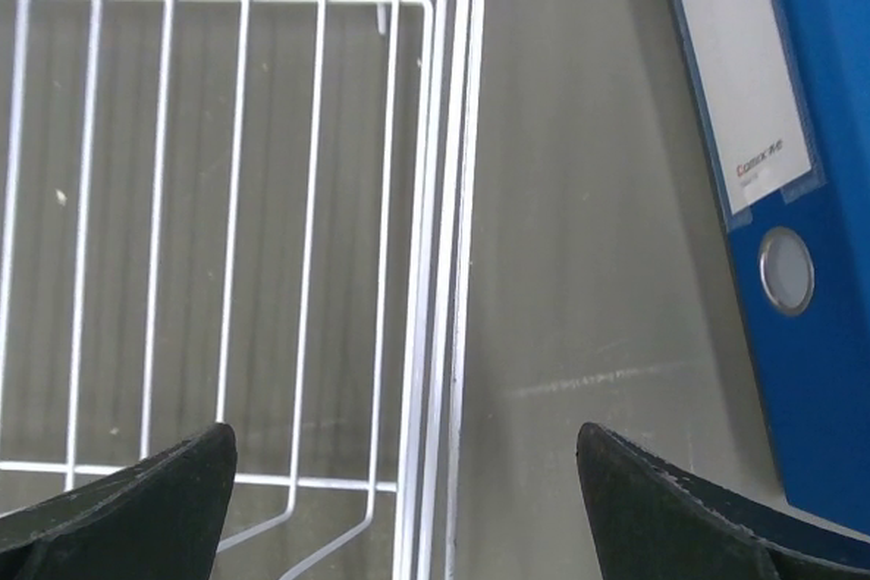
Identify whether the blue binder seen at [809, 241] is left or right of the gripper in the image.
Right, no doubt.
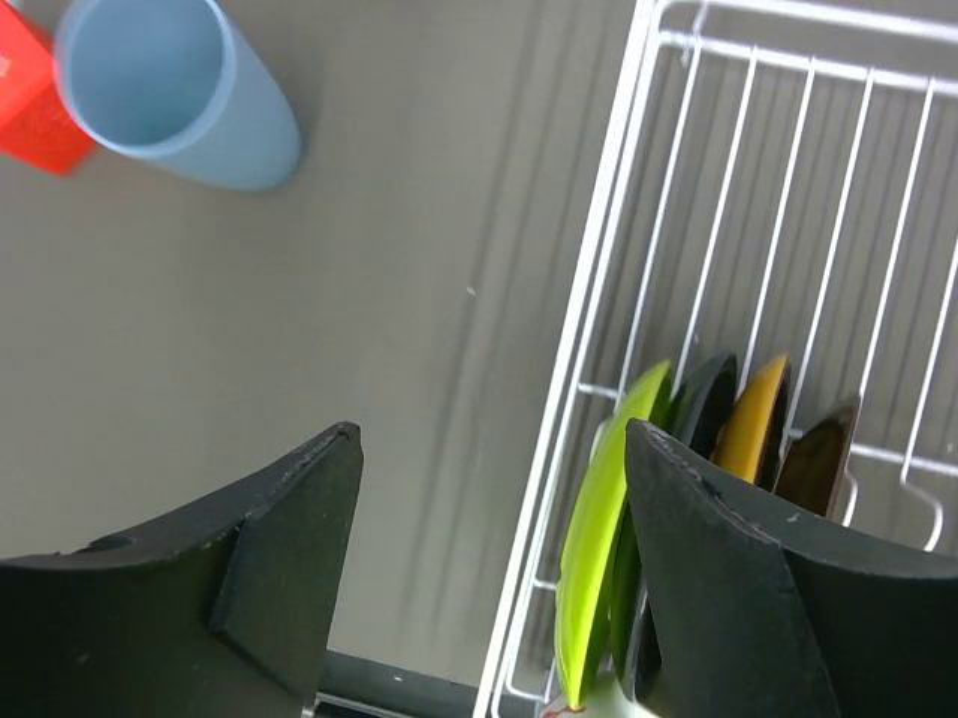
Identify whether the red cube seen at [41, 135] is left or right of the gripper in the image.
Left, no doubt.
